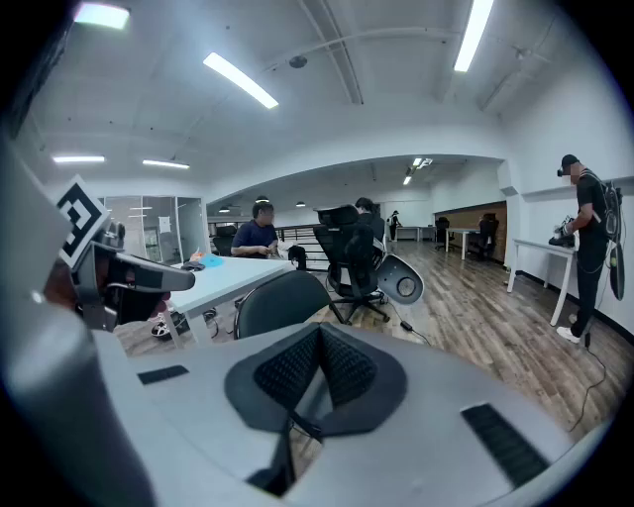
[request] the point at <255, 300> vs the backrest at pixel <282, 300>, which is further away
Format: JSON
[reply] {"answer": "backrest at pixel <282, 300>"}
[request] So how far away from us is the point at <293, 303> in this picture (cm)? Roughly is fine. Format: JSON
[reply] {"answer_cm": 49}
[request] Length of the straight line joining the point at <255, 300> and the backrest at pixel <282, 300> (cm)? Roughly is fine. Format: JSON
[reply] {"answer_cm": 10}
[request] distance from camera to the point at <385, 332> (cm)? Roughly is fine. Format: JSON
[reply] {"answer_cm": 117}
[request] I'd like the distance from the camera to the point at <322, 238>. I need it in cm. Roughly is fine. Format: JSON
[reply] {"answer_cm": 123}
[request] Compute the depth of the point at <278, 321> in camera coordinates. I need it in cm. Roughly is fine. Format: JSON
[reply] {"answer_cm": 42}
